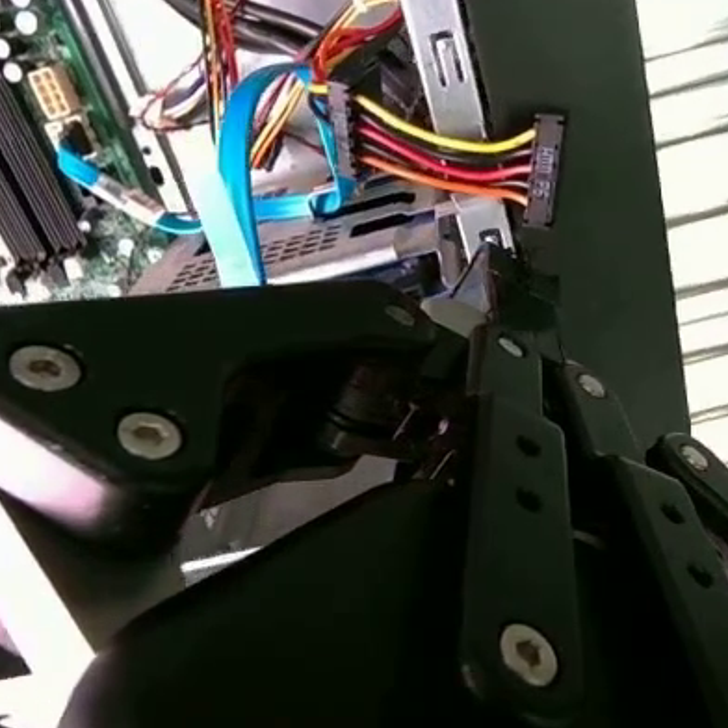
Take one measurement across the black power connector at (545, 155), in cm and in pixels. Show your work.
Real size ~ 2.4 cm
Edge pixels: (537, 228), (551, 114)
Size in pixels = sqrt((551 - 537)**2 + (228 - 114)**2) = 115 px
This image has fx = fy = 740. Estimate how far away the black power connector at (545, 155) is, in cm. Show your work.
Distance = focal length * real size / size in pixels = 740 * 2.4 / 115 = 15.4 cm
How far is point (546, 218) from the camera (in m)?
0.159
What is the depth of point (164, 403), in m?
0.076
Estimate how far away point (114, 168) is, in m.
0.319
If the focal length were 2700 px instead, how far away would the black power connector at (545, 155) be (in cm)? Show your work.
Distance = focal length * real size / size in pixels = 2700 * 2.4 / 115 = 56.3 cm
